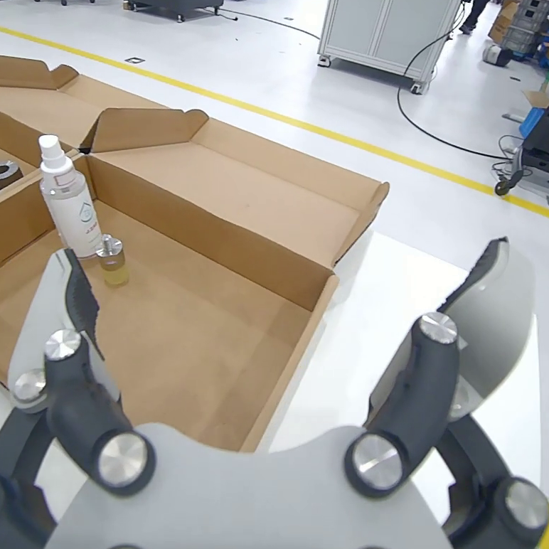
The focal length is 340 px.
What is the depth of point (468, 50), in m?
4.034
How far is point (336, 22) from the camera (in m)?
2.658
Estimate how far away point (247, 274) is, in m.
0.383
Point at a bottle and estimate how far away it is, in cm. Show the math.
Position in the image: (64, 187)
Edges: (46, 203), (88, 188)
Size in the image = sqrt((88 - 46)**2 + (203 - 188)**2) = 45 px
Physical size ~ 4.1 cm
Depth = focal length * physical size / size in the image = 340 * 4.1 / 45 = 31.0 cm
